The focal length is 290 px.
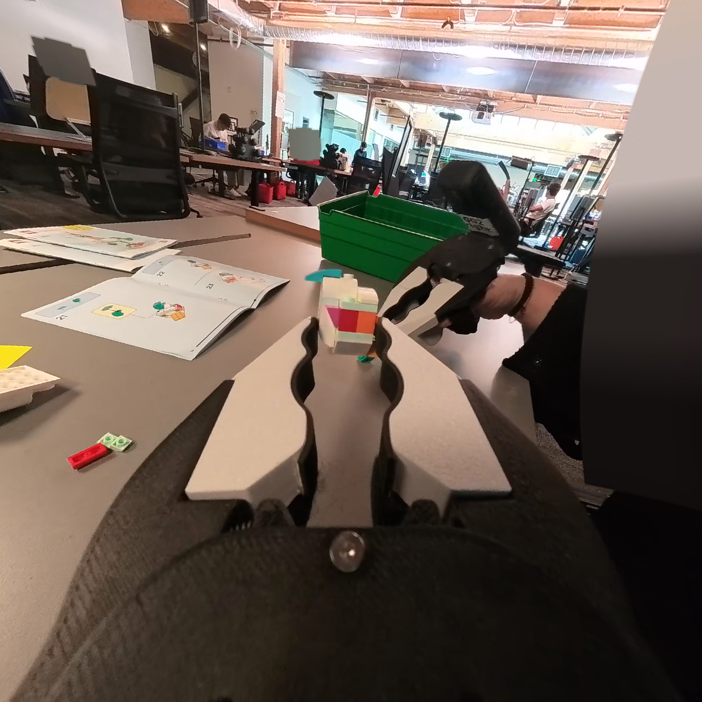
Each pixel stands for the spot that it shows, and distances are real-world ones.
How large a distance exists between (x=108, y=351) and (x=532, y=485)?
318 mm

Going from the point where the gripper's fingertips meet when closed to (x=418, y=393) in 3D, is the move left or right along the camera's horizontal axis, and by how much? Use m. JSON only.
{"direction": "right", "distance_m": 0.020}

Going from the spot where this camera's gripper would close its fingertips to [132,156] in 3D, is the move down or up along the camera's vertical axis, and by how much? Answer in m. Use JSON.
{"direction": "up", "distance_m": 1.097}

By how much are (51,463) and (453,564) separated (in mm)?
225

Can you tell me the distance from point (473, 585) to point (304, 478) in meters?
0.04

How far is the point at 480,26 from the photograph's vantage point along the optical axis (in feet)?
14.76

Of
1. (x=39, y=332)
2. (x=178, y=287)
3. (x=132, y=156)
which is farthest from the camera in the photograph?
(x=132, y=156)

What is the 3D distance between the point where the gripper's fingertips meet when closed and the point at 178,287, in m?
0.33

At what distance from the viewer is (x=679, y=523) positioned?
182 millimetres

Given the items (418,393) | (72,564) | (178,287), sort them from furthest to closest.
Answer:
(178,287) > (72,564) > (418,393)

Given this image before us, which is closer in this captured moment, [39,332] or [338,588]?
[338,588]

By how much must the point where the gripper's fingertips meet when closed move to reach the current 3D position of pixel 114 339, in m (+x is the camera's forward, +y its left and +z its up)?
(0.119, 0.219, -0.005)

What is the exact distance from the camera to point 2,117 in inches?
123.28

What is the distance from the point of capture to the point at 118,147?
5.270ft

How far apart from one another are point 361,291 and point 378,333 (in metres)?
0.02

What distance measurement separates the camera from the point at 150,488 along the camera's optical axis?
6.3cm

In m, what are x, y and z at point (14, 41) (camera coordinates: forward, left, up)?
(4.206, 4.806, 4.425)

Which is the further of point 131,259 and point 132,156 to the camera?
point 132,156

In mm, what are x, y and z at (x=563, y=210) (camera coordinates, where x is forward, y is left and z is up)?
(4745, -3419, 2265)

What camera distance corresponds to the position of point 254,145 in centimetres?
317.6

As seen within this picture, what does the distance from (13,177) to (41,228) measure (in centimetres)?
473.0

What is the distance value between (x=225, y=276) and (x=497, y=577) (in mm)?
440

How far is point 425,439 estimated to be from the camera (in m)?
0.07

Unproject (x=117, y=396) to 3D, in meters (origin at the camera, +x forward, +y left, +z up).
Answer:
(0.217, 0.172, -0.034)

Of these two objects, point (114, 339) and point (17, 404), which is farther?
point (114, 339)

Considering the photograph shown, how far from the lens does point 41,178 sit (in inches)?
130.51

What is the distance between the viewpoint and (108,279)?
35.6cm
